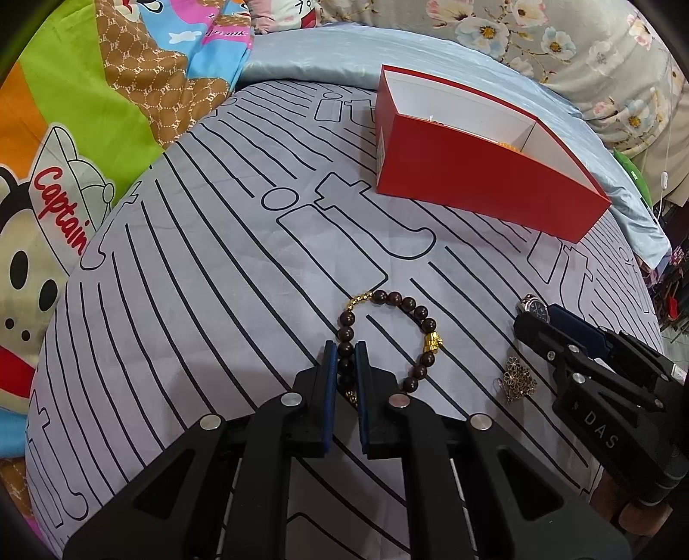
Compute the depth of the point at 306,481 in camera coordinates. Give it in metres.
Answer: 0.092 metres
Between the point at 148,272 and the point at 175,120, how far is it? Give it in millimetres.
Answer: 287 millimetres
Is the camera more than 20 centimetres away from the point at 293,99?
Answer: Yes
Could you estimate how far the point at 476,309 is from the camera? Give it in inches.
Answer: 5.8 inches
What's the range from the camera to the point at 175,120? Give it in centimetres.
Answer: 27.0 centimetres
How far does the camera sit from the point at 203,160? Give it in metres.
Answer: 0.194 metres
